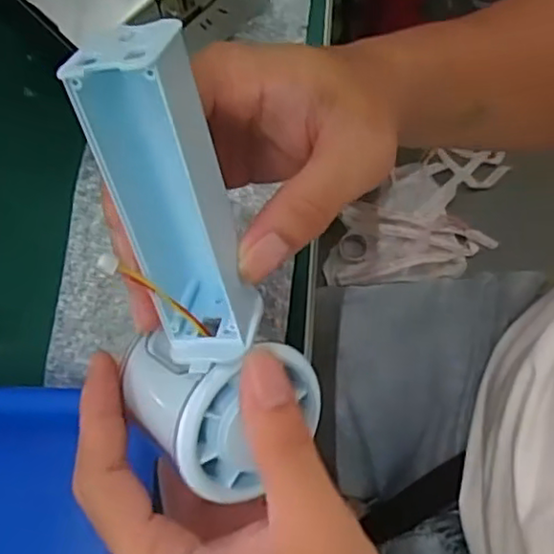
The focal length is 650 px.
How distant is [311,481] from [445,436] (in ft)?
0.906

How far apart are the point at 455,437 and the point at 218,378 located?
11.34 inches

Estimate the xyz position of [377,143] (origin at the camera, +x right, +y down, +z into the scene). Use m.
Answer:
(0.034, -0.045, 0.218)

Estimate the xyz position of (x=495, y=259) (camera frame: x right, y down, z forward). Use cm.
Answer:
(37.5, -3.0, 111.5)

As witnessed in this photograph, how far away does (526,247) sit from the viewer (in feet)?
3.682

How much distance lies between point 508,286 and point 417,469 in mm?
164

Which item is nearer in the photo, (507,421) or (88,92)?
(88,92)

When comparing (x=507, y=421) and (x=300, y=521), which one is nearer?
(x=300, y=521)

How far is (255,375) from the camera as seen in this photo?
0.683 ft

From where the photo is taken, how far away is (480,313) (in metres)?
0.487

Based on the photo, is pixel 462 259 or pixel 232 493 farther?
pixel 462 259

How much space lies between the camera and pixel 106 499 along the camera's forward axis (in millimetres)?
222

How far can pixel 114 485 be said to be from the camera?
0.740ft

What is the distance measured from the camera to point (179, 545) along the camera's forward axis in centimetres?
21.7

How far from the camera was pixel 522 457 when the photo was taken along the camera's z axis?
35.2cm

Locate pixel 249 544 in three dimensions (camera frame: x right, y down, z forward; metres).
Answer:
(-0.009, 0.087, 0.213)

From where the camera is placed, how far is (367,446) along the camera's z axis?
19.52 inches

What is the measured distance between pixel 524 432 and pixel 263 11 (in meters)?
0.283

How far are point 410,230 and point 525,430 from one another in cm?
77.2

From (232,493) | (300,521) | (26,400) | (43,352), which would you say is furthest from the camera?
(43,352)

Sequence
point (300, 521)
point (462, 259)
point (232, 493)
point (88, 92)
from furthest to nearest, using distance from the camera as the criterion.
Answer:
point (462, 259), point (232, 493), point (300, 521), point (88, 92)

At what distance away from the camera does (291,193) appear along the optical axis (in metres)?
0.208

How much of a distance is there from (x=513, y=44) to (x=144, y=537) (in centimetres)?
26.6
